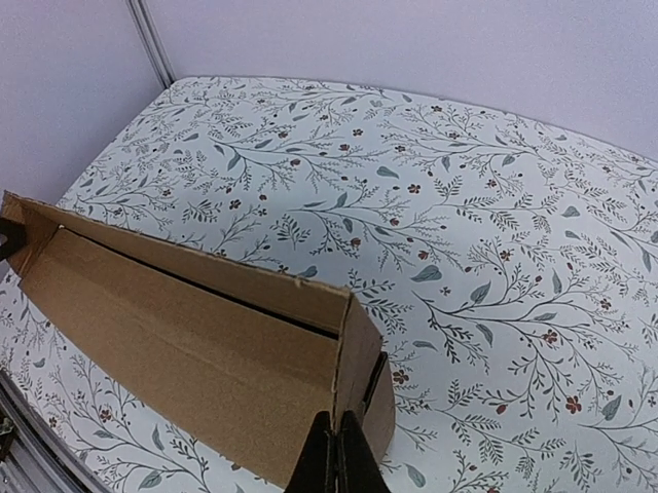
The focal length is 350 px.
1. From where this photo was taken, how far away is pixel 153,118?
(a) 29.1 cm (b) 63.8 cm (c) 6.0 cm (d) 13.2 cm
b
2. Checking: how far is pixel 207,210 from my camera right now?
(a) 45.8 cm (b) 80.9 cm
a
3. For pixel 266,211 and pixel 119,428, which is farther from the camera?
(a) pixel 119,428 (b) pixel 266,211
b
